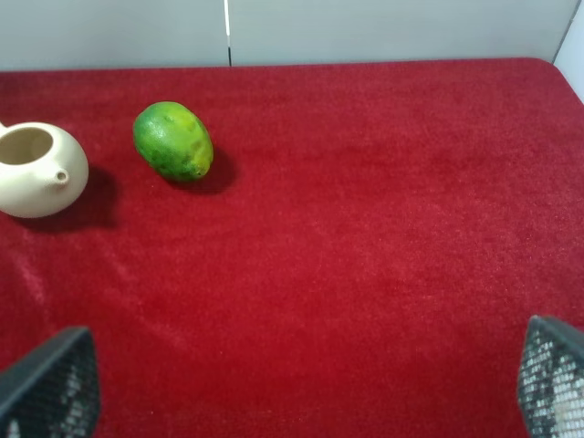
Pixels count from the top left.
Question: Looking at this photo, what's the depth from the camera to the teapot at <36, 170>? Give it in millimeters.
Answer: about 451 millimeters

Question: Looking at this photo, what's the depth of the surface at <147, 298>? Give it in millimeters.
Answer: about 444 millimeters

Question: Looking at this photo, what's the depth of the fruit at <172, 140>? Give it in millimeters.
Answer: about 491 millimeters

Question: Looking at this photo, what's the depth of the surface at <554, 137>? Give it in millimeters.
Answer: about 602 millimeters

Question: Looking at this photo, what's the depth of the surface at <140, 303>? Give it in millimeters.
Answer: about 441 millimeters

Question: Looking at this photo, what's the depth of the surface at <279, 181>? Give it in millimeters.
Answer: about 539 millimeters

